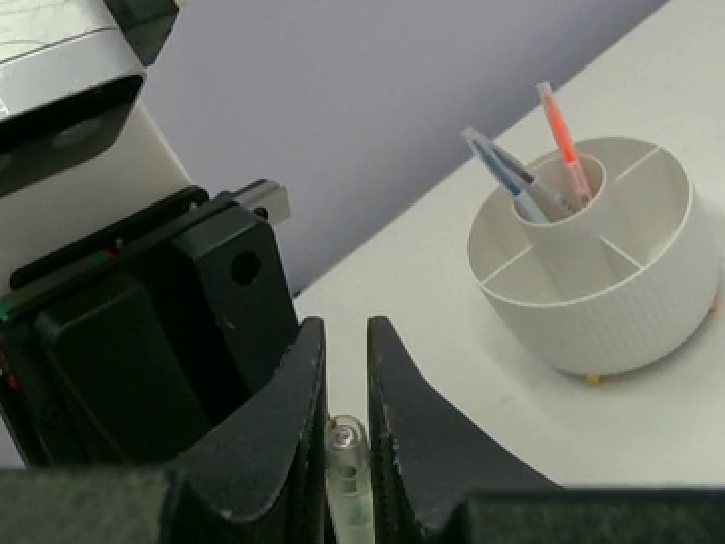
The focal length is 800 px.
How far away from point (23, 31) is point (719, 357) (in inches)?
18.43

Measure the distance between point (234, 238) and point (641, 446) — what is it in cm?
38.6

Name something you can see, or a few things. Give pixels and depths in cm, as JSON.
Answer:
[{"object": "round white container", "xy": [603, 313], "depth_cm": 46.0}]

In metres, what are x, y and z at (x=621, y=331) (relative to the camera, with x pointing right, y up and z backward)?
(0.153, -0.035, -0.472)

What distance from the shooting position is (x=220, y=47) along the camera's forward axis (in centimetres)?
68.7

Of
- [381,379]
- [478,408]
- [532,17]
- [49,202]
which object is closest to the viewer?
[381,379]

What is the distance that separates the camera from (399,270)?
71.6 cm

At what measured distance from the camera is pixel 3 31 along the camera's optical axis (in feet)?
0.419

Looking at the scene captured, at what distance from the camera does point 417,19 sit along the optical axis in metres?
0.743

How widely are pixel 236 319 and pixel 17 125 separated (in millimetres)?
63

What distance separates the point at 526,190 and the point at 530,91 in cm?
36.0

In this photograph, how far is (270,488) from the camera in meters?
0.073

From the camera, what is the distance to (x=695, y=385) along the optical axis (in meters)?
0.491

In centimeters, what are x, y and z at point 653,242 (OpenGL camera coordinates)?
(18.2, 1.9, -49.5)

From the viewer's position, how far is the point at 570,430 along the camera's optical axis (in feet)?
1.693

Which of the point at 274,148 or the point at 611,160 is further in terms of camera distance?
the point at 274,148

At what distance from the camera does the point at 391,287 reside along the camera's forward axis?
707 millimetres

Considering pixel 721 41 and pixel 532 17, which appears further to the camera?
pixel 532 17
